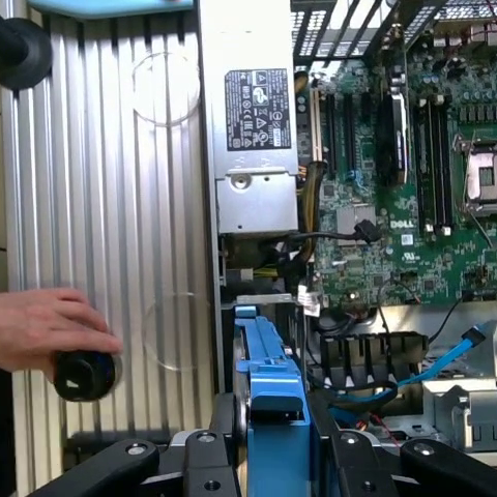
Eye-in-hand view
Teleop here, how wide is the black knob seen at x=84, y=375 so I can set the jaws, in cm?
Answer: around 7.0 cm
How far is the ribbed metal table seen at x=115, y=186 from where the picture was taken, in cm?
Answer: around 49.2 cm
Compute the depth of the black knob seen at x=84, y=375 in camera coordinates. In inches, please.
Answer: around 17.3 in
